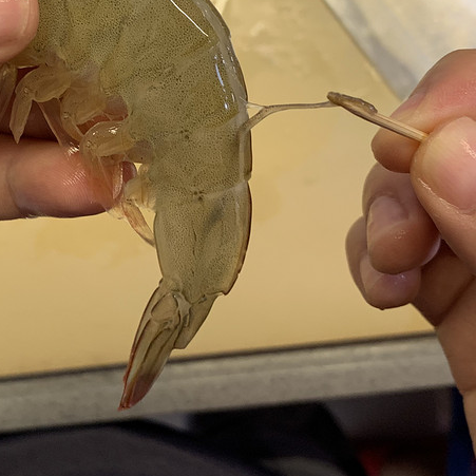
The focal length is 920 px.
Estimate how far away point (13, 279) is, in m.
0.26
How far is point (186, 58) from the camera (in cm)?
16.7
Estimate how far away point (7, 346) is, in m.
0.25
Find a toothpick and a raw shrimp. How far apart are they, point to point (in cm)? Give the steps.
Toothpick: pixel (376, 116), depth ≈ 14.9 cm
Raw shrimp: pixel (75, 59), depth ≈ 17.5 cm
Offset in the image plane ≈ 5.2 cm
Depth offset = 17.5 - 14.9 = 2.6 cm
Total distance = sqrt(offset in the image plane^2 + depth offset^2) = sqrt(5.2^2 + 2.6^2) = 5.8 cm
